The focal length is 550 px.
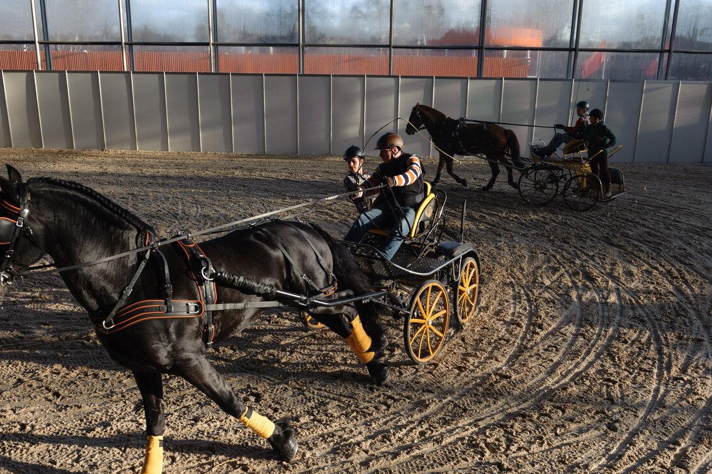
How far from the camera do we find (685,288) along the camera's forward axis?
670 cm

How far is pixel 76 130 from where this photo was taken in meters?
18.3

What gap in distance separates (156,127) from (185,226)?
34.2ft

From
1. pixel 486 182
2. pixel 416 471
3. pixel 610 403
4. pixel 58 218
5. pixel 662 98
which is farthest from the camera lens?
pixel 662 98

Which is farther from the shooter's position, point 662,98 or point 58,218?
point 662,98

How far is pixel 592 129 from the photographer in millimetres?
10660

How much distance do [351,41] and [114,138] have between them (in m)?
8.57

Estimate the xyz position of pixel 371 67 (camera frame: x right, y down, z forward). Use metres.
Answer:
(0.52, -5.78, 19.04)

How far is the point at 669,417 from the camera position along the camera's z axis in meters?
3.98

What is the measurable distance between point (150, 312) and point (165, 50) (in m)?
18.2

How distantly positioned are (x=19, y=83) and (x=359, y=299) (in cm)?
1853

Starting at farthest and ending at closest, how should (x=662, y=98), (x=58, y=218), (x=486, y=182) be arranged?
(x=662, y=98), (x=486, y=182), (x=58, y=218)

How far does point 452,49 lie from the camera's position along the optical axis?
18.9 m

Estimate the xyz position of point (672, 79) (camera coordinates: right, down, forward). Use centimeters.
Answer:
(1043, -516, 1837)

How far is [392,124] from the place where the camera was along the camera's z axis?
17604mm

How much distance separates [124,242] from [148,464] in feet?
4.29

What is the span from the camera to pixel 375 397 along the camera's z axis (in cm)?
430

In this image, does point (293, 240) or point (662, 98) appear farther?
point (662, 98)

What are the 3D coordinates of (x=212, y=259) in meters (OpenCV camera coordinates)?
(-0.89, 0.14, 3.41)

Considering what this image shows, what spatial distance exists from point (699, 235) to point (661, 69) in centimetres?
1215

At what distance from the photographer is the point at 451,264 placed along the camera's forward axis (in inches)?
216

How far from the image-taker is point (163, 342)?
301cm

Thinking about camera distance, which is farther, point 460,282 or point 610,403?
point 460,282
